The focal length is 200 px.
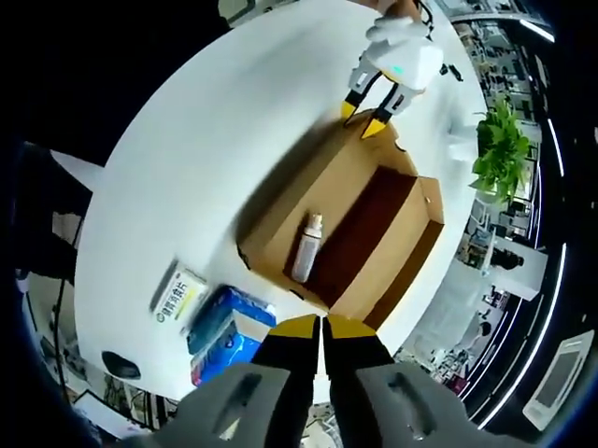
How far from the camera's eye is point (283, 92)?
25.9 cm

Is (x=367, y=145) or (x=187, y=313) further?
(x=367, y=145)

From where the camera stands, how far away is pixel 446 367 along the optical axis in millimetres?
2175

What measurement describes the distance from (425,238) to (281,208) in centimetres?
34.6

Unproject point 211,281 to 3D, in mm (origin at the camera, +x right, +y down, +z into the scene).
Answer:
(-163, 86, 276)

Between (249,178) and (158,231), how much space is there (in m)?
0.161

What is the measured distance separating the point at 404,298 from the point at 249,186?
0.619 meters

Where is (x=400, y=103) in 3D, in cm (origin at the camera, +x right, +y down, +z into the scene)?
(11.7, -16.8, 20.8)

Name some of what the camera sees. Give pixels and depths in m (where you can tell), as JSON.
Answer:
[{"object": "potted plant", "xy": [500, 149]}, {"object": "open brown cardboard shoe box", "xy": [350, 177], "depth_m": 0.363}, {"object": "white label", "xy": [306, 246], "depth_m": 0.324}, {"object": "round white table", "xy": [177, 159], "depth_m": 0.211}, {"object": "blue packet", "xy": [221, 329], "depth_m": 0.213}]

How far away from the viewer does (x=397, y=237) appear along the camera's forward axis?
349 millimetres

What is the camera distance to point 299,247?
1.087 feet

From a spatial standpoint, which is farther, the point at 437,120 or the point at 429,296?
the point at 429,296

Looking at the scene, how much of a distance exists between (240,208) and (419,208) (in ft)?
1.113

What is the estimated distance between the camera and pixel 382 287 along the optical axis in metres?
0.384

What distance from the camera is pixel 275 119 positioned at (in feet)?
0.875

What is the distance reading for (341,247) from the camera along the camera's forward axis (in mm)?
355

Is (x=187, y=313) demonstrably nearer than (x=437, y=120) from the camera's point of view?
Yes

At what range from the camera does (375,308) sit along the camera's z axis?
396mm
